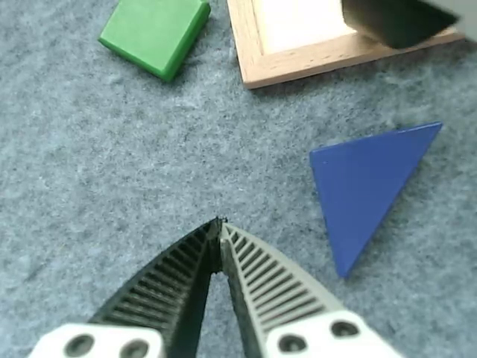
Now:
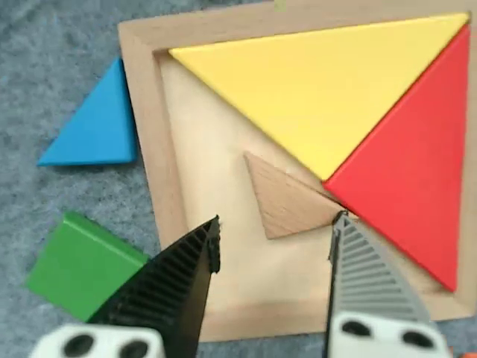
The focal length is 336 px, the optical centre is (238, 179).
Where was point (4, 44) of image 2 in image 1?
out of view
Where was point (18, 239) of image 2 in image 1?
[97, 18]
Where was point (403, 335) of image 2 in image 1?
on the gripper
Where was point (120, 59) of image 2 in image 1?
out of view
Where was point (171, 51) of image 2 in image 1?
out of view
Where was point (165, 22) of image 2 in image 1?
out of view
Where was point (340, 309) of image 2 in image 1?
on the gripper
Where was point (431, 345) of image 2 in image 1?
on the gripper
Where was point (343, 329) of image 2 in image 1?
on the gripper
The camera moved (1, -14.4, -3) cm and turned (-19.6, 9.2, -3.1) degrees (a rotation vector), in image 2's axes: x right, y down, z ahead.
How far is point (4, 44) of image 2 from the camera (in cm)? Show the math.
Match in image 1: out of view, so can't triangulate
Depth by eye ≈ 11.7 cm
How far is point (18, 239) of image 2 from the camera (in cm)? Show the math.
Match in image 1: (97, 18)
Lens distortion: small
Corrected for the turn = (97, 18) rotated by (19.6, -9.2, 3.1) degrees = (-12, -204)
Disparity in y = -204 - 239 = -443 px
Pixels from centre = -204 - 179 = -383 px
Depth = (focal length · move down - pixels from centre · move ahead) / disparity = (336 · (-14.4) - (-383) · (-3)) / (-443) = (-4838.4 - 1149) / (-443) = -5987.4 / (-443) = 13.5 cm
